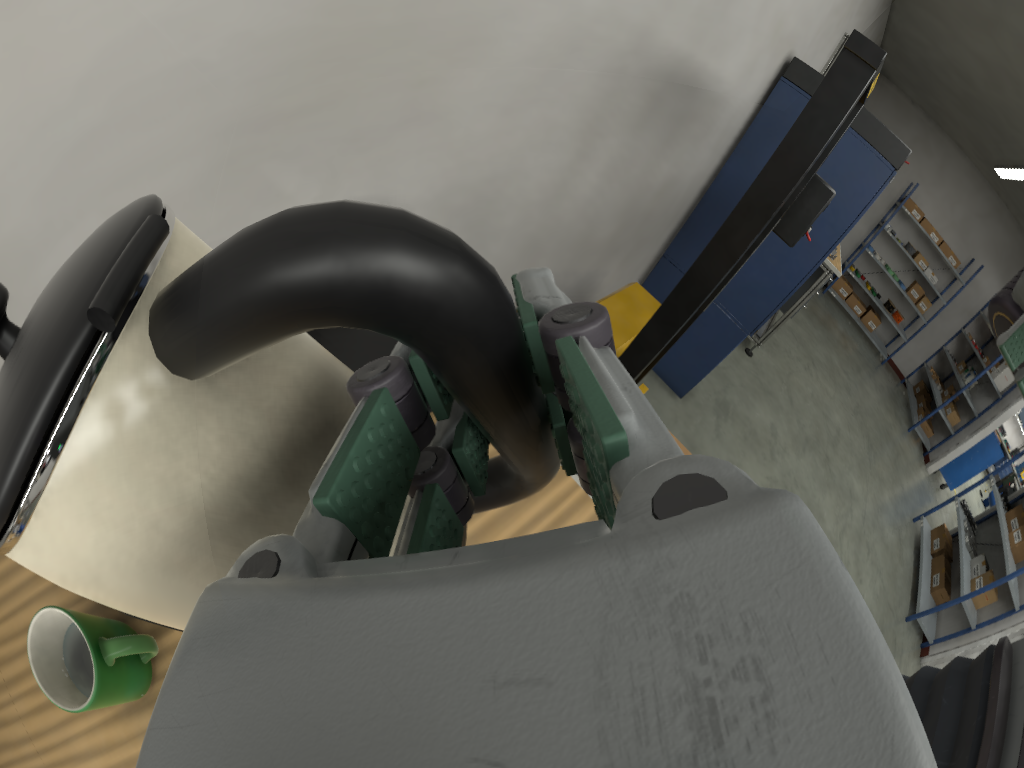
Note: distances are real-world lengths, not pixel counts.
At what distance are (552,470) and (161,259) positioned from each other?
14.2 centimetres

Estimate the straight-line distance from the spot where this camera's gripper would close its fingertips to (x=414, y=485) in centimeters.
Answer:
4.7

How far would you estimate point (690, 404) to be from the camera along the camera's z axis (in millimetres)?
1860

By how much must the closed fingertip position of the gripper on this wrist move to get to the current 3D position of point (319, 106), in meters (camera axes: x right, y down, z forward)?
(-0.175, -0.253, 0.153)

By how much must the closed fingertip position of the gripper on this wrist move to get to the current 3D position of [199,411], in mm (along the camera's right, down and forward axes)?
(-67, 10, -57)

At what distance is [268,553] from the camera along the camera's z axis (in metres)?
0.047

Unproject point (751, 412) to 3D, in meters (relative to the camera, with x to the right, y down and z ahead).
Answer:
(1.358, 0.162, 2.007)

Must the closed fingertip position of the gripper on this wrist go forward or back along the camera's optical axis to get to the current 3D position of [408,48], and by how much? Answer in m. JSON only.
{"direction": "forward", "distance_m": 0.160}

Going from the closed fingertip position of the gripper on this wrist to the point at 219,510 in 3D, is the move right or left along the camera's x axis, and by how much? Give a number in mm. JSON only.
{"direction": "left", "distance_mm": 67}

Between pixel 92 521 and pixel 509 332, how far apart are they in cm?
10.2

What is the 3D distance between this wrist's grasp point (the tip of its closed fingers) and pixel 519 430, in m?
0.025

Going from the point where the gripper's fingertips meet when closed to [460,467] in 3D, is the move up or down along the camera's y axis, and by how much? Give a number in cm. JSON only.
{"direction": "down", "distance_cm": 2.8}

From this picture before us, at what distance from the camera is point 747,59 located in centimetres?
70.2

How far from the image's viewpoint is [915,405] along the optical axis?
3275mm

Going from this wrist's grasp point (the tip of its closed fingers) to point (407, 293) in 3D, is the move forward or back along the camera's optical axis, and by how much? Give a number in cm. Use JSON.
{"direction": "back", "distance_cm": 6.6}

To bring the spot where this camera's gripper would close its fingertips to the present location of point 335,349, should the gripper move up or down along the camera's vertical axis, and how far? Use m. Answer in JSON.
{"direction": "up", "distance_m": 0.034}

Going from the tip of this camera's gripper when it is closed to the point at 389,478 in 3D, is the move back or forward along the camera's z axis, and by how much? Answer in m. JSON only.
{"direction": "back", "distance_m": 0.052}

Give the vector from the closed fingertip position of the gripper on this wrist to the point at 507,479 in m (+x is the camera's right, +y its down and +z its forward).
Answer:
(0.002, 0.043, 0.034)

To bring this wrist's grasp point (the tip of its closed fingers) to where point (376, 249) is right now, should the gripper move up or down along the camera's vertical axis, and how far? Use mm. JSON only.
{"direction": "up", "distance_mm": 17}

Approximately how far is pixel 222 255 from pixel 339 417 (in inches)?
3.05
